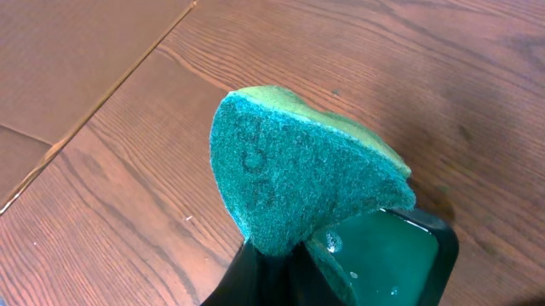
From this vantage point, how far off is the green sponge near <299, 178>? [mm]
77 millimetres

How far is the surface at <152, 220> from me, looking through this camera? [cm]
39.2 centimetres

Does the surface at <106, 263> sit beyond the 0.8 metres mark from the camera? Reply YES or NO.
NO

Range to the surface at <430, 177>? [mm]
319 millimetres

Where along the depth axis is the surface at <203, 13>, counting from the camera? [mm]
535 millimetres

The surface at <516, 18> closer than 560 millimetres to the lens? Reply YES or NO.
YES

